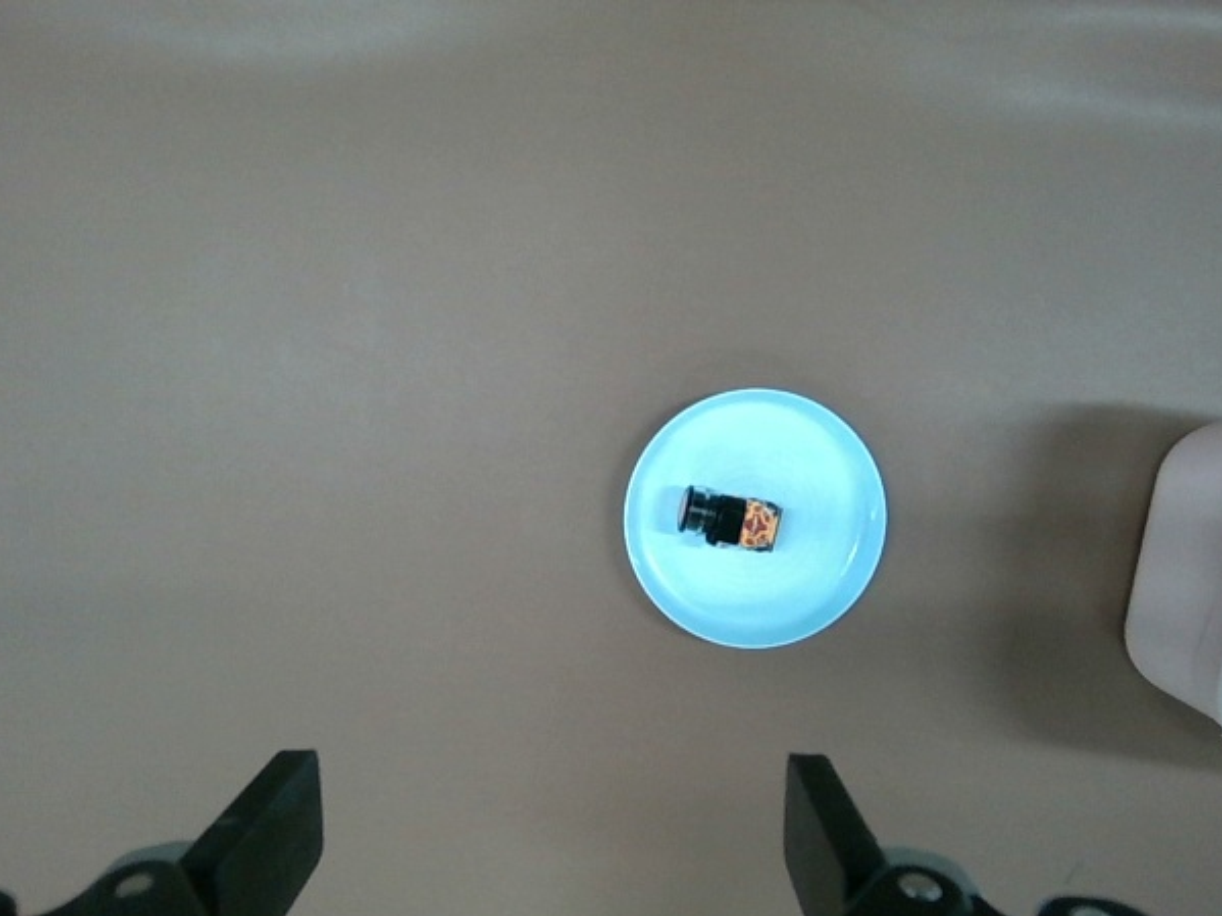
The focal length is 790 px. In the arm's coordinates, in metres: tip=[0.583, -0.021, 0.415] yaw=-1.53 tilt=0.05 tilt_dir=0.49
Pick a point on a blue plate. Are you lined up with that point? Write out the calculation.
Blue plate: at (761, 443)
Going straight down, the gripper lands at: (602, 558)
Offset right in the image ≈ 0.116 m
Offset up in the image ≈ 0.081 m
Image right, in the arm's axes = (cos(yaw), sin(yaw)) = (cos(-1.53), sin(-1.53)) = (0.041, -0.999)
Image up, in the arm's axes = (-sin(yaw), cos(yaw)) = (0.999, 0.041)
Move = offset right * image right + offset up * image up = 0.116 * (0.041, -0.999) + 0.081 * (0.999, 0.041) = (0.086, -0.113) m
New position = tip + move = (0.583, -0.021) + (0.086, -0.113) = (0.669, -0.134) m
Length of the move = sqrt(0.086^2 + (-0.113)^2) = 0.142 m
Lined up (within 0.02 m)? 0.142 >= 0.02, so no
